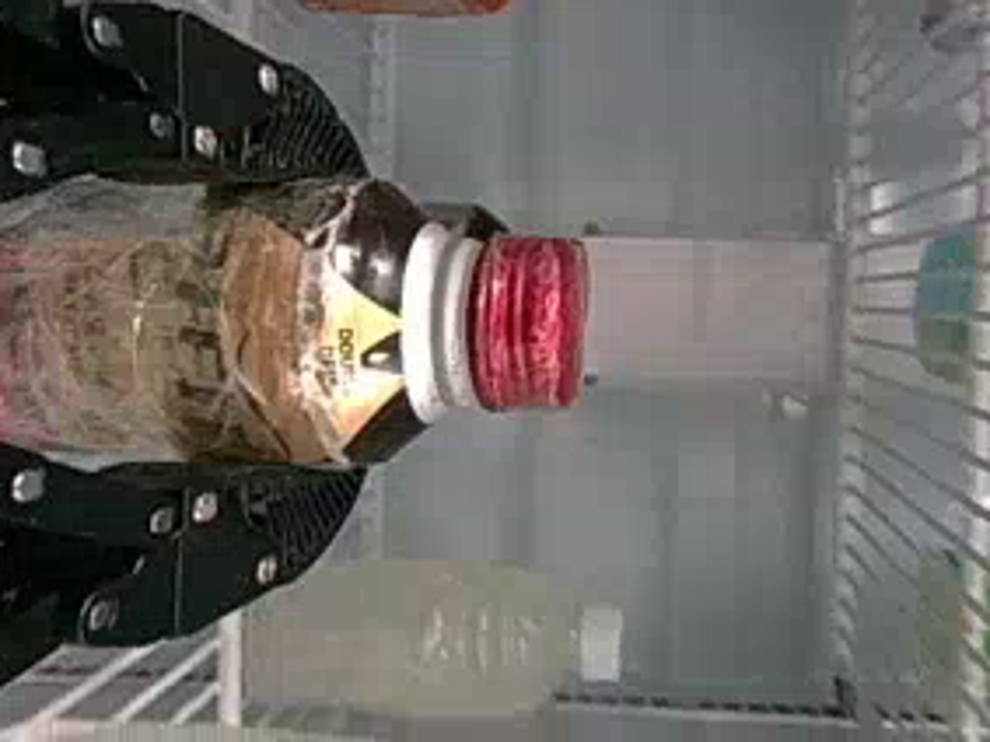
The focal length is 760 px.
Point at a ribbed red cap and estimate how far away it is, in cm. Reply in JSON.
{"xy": [529, 309], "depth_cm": 16.1}
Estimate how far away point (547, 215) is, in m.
0.462
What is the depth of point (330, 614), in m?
0.316
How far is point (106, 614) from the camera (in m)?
0.107
